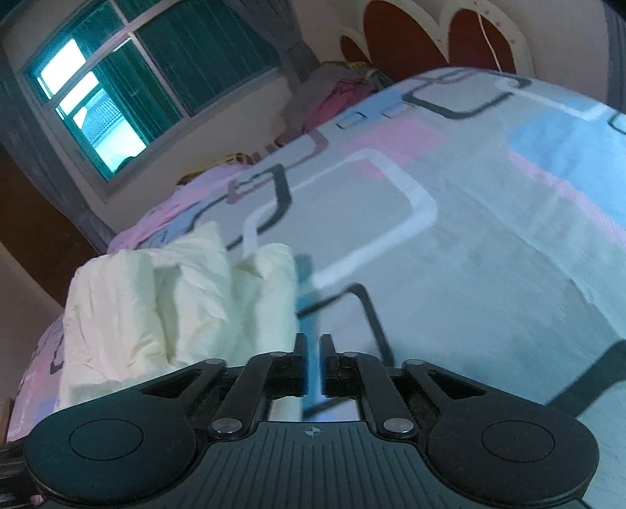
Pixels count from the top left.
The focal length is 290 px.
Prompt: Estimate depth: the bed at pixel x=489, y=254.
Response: 223mm from the camera.

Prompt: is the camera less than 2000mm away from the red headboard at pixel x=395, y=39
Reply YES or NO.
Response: YES

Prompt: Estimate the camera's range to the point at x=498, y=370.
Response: Estimated at 160mm.

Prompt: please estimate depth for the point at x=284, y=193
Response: It's 484mm away.

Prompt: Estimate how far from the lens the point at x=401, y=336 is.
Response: Around 217mm.

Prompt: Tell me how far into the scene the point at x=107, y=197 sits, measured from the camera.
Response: Looks like 1682mm.

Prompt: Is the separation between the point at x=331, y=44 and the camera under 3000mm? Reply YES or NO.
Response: YES

